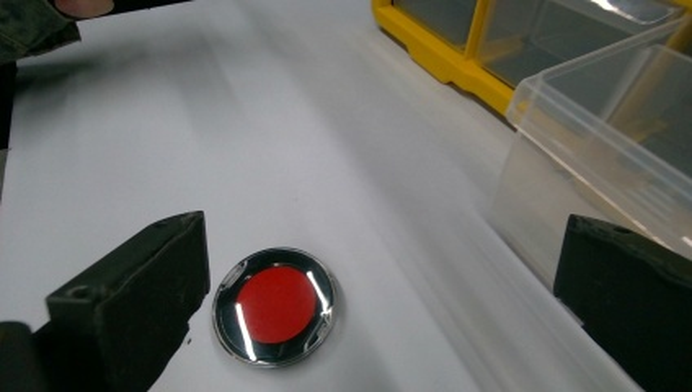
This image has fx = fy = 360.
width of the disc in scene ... 5.9cm
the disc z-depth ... 17.9cm
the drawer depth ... 11.4cm
